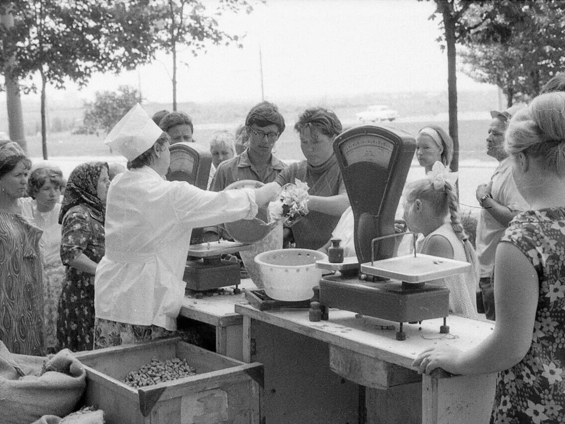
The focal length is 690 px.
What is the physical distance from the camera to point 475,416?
204 centimetres

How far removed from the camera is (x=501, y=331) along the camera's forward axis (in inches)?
67.3

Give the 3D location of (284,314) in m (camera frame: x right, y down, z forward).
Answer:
(0.01, 0.37, 2.53)

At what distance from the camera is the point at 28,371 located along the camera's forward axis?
9.40ft

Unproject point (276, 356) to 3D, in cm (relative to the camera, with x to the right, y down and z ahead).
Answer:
(-3, 59, 284)

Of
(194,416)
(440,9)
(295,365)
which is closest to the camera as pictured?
(194,416)

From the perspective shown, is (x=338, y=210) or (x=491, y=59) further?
(x=491, y=59)

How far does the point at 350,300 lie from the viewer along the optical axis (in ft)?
7.56

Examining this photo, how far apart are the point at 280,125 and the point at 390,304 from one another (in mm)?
1797

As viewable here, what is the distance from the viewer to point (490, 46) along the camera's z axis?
31.8 feet

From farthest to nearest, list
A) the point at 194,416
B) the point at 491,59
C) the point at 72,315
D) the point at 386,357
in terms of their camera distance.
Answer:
the point at 491,59 → the point at 72,315 → the point at 194,416 → the point at 386,357

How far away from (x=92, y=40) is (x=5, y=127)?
44.9 metres

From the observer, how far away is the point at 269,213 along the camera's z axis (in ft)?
8.94

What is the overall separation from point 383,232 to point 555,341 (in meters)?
0.76

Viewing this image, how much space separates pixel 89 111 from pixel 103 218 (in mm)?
13098

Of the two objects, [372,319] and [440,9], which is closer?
[372,319]

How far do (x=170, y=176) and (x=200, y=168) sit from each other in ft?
0.65

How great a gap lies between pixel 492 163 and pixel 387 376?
66.2 feet

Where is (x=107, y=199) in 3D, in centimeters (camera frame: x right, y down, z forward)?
(-73, -5, 289)

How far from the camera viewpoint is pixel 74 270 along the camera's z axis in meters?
3.67

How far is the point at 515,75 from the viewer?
9.50m

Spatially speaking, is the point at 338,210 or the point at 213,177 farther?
the point at 213,177

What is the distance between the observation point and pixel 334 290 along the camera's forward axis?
235 cm
